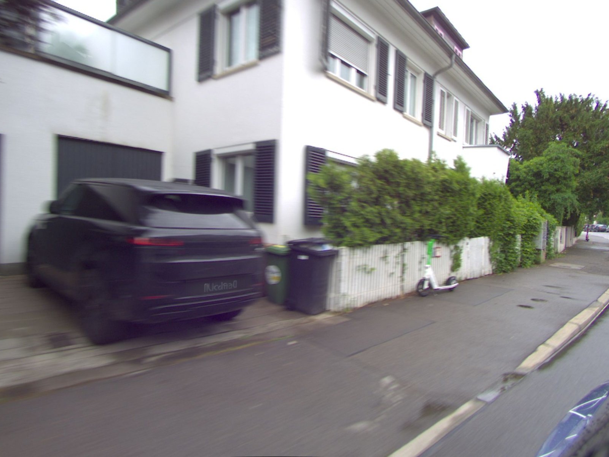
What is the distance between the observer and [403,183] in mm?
6810

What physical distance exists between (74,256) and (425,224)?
6187mm

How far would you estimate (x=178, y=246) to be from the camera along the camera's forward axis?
11.8 feet

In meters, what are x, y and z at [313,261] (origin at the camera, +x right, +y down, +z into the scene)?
(0.12, 0.47, 5.68)

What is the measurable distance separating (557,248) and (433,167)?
35.6 ft

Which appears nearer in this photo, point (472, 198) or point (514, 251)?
point (472, 198)

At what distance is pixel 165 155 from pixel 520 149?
2351 centimetres

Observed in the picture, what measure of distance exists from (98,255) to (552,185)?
19.4 m

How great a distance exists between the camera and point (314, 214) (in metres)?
7.44

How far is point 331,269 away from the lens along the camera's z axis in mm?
6155

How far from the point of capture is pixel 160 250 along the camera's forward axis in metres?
3.56

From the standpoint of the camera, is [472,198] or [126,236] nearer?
[126,236]

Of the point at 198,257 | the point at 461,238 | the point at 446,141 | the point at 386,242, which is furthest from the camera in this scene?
the point at 446,141

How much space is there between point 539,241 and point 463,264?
5886 millimetres

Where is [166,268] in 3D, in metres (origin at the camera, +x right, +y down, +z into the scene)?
(-1.32, 0.37, 3.53)

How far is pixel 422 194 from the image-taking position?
7511 millimetres

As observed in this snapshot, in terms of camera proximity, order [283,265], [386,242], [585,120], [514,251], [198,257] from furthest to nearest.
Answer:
1. [585,120]
2. [514,251]
3. [386,242]
4. [283,265]
5. [198,257]

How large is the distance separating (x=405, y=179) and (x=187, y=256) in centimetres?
444

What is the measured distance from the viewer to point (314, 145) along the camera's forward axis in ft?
24.5

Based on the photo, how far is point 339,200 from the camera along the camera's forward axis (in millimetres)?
6317

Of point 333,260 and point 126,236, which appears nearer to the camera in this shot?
point 126,236

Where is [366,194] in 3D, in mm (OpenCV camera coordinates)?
(1023, -536, 6347)

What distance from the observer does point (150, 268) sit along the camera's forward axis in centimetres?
352
